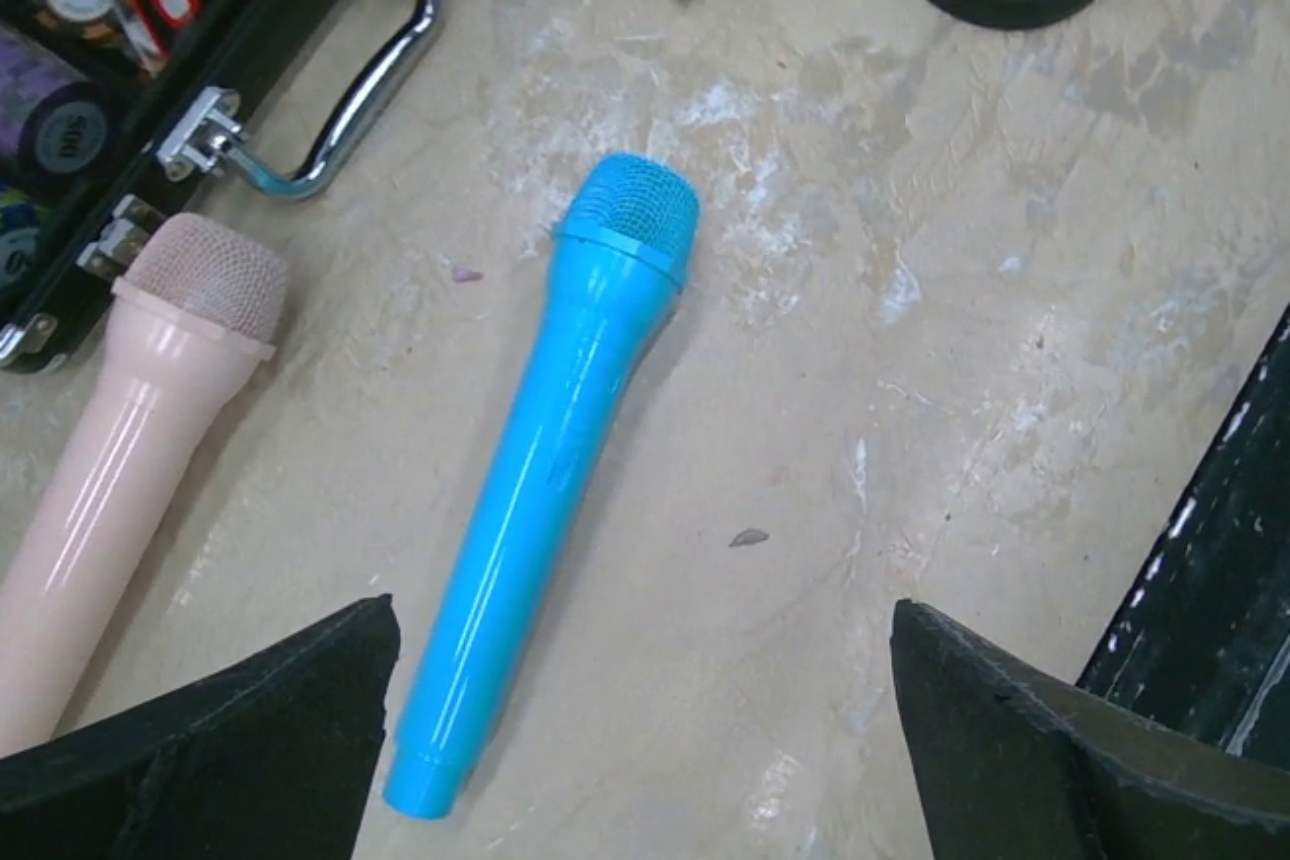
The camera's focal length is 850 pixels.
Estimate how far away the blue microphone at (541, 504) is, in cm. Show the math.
Actual size ≈ 22.9 cm
Edges: (443, 816), (649, 163)
Size in the image = sqrt((649 - 443)^2 + (816 - 163)^2) = 685 px
Depth = focal length * actual size / size in the image = 850 * 22.9 / 685 = 28.4 cm
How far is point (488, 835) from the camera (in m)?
0.309
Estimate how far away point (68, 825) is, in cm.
6.8
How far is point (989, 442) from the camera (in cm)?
33.1
